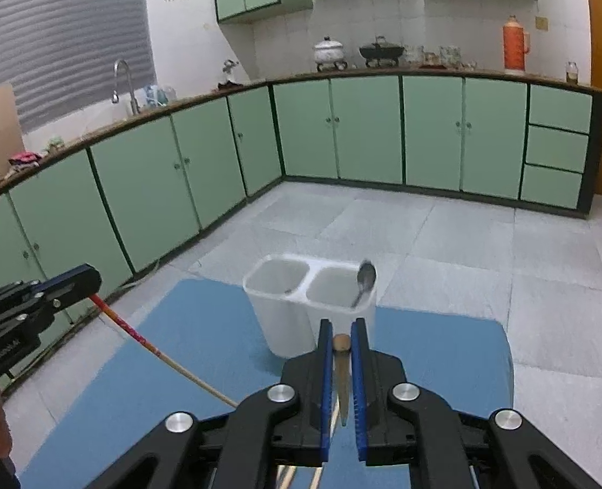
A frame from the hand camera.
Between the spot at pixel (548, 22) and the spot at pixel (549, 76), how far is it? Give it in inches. 15 in.
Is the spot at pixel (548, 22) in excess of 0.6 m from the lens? Yes.
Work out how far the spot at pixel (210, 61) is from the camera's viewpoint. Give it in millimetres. 2293 mm.
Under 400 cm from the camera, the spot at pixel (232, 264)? Yes.
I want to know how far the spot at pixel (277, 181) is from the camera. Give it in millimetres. 2501 mm.
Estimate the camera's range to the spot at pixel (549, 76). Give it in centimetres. 153 cm.
